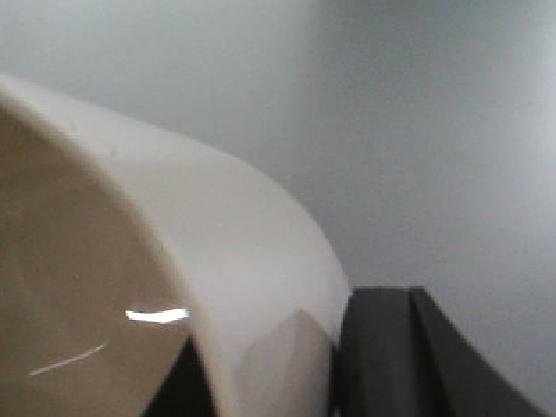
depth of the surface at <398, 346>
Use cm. About 9.5 centimetres.
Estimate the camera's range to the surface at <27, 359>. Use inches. About 6.5 inches.
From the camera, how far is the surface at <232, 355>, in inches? About 3.1 inches.
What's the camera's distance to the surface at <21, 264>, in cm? About 16.4 centimetres.
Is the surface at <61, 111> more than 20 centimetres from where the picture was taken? No.
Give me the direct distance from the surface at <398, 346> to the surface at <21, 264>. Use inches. About 4.0 inches.
